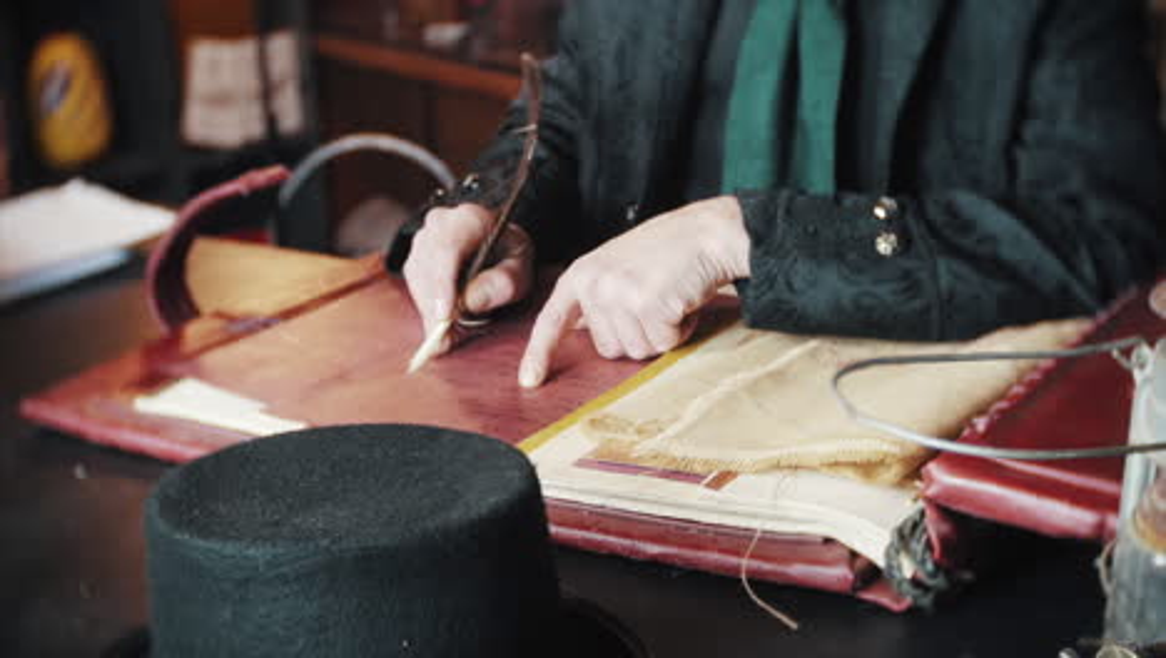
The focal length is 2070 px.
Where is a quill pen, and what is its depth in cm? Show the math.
Position in the image: (497, 223)
Edge pixels: (412, 372), (541, 71)
Apparent size = √((541 - 412)² + (372 - 71)²) = 327 px
Actual size ≈ 19.6 cm
Distance = focal length × actual size / apparent size = 2070 × 19.6 / 327 = 124.1 cm
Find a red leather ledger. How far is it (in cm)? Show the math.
Position in the image: (479, 392)
Edge pixels: (41, 392), (1107, 512)
Apparent size = √((1107 - 41)² + (512 - 392)²) = 1073 px
Actual size ≈ 66.3 cm
Distance = focal length × actual size / apparent size = 2070 × 66.3 / 1073 = 127.9 cm
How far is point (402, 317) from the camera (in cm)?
132.5
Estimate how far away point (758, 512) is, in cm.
114.5
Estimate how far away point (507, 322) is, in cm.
127.4
